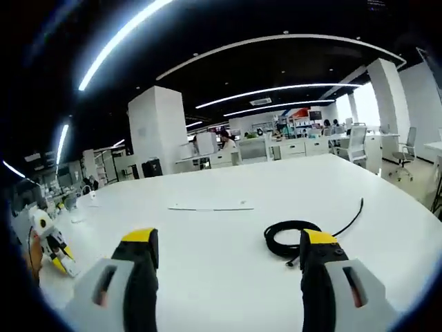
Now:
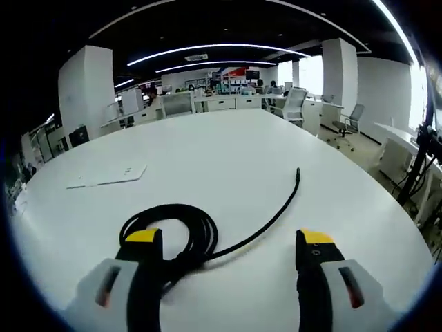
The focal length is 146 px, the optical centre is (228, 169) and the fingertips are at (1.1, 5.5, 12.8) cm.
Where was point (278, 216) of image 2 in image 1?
[339, 233]
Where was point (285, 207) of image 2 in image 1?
[348, 226]
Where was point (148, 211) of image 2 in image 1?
[276, 225]
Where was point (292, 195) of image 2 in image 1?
[355, 217]
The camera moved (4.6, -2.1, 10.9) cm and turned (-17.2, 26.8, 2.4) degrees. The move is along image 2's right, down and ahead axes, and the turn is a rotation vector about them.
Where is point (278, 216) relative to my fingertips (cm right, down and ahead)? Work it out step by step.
In image 1: (339, 233)
Lens distortion: too large to triangulate
Depth by eye: about 13.6 cm
Right of the camera: about 5.0 cm
Down from the camera: about 4.8 cm
Offset = (right, down, depth) - fingertips = (5.0, 4.8, 13.6) - (1.1, 5.5, 12.8) = (3.9, -0.7, 0.8) cm
If I closed now, would that point be between the fingertips? maybe
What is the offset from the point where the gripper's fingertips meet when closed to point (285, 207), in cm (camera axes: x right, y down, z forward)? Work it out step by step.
In image 1: (348, 226)
Lens distortion: too large to triangulate
Depth by eye: about 14.6 cm
Right of the camera: about 6.1 cm
Down from the camera: about 4.1 cm
Offset = (right, down, depth) - fingertips = (6.1, 4.1, 14.6) - (1.1, 5.5, 12.8) = (5.0, -1.4, 1.8) cm
If I closed now, would that point be between the fingertips? no
